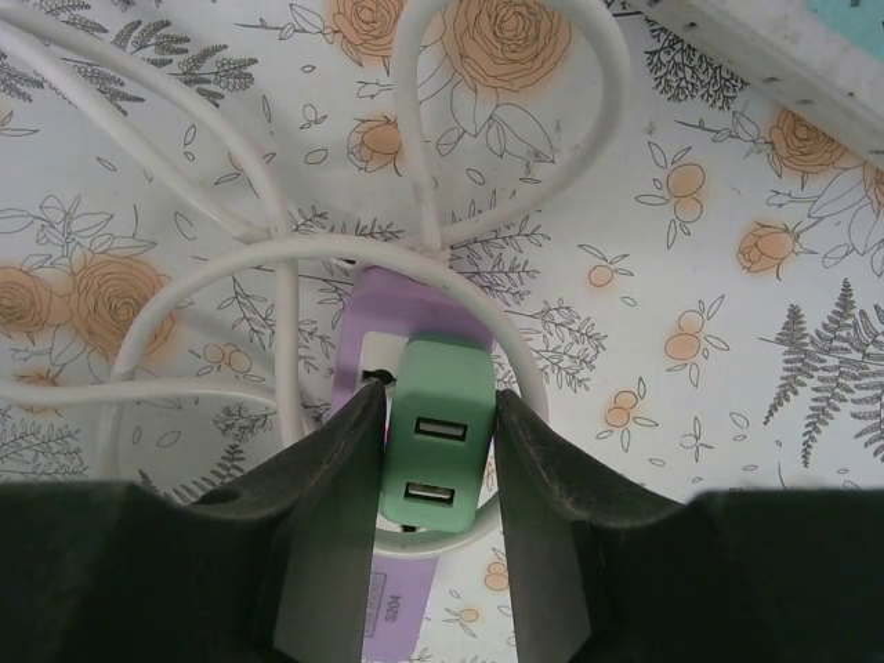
**What's the depth of the green USB plug located at (439,449) in this frame? Reply in plain English.**
Somewhere near 5.2 inches.

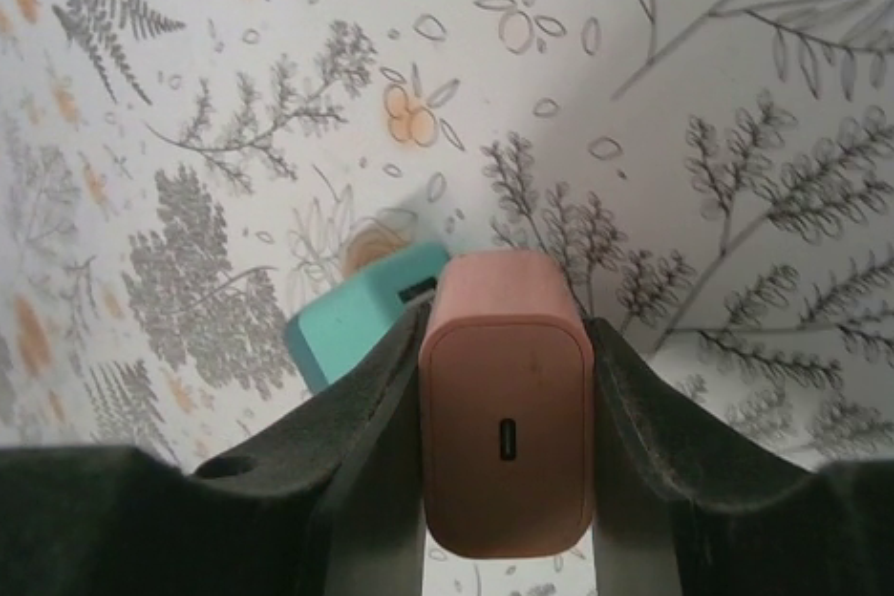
**What's the depth of the teal plug located at (356,325) in this frame? Reply in plain English.**
Somewhere near 6.7 inches.

